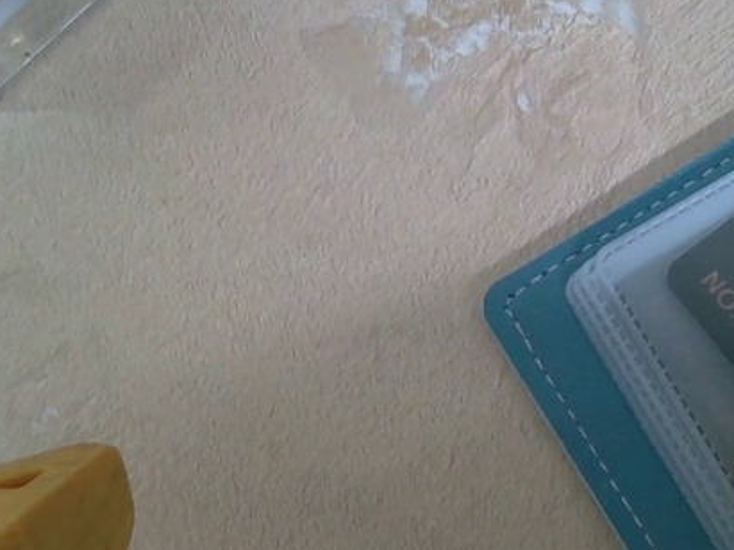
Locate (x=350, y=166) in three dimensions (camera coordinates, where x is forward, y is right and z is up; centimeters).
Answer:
(11.5, -0.3, 1.8)

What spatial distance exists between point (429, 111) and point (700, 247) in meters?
0.047

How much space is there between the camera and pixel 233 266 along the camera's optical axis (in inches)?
4.68

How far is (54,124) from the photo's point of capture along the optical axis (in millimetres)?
126

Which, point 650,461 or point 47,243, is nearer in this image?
point 650,461

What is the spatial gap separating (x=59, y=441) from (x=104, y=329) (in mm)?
20

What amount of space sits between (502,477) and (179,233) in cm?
6.6

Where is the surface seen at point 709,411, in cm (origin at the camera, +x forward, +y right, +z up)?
(9.5, 4.8, -1.9)

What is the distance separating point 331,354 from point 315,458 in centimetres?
1.7

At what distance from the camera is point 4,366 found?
0.416 ft

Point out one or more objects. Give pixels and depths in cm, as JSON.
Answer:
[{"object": "card holder", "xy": [577, 379], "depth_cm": 10.4}]

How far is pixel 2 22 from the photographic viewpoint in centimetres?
12.5

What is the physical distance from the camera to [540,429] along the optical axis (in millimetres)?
109

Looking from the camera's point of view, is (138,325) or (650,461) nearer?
(650,461)

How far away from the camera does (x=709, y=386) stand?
0.310 ft

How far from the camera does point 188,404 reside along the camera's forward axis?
0.120m

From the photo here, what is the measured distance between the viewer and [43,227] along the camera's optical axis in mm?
126
